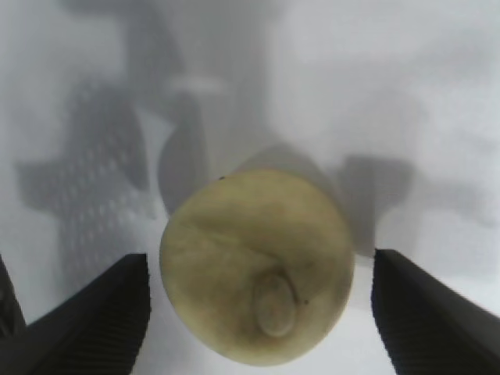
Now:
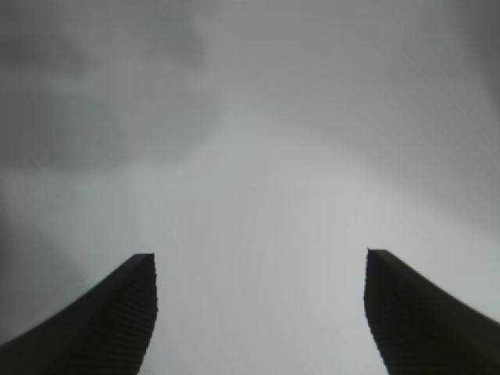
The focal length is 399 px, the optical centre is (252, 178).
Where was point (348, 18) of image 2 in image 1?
out of view
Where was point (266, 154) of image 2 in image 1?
[289, 121]
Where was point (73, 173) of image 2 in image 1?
[10, 187]
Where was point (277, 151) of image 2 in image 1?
[312, 114]
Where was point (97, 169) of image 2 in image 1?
[37, 179]
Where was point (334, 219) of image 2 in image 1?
[454, 240]
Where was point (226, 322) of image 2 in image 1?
out of view
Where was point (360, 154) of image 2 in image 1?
out of view
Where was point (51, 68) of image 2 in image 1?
out of view
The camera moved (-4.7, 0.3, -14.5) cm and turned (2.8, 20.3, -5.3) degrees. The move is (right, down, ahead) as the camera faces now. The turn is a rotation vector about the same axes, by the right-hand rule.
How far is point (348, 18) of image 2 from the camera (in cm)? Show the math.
Match in image 1: out of view, so can't triangulate
Estimated depth: about 28.0 cm
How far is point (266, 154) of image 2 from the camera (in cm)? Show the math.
Match in image 1: (289, 121)
Lens distortion: small
Without the rotation = (289, 121) rotated by (-2.8, -20.3, 5.3) degrees = (150, 137)
Disparity in x = 150 - 266 = -116 px
Pixels from centre = 150 - 252 = -102 px
Depth = (focal length * move right - pixels from centre * move ahead) / disparity = (399 * (-4.7) - (-102) * (-14.5)) / (-116) = (-1875.3 - 1479) / (-116) = -3354.3 / (-116) = 28.9 cm
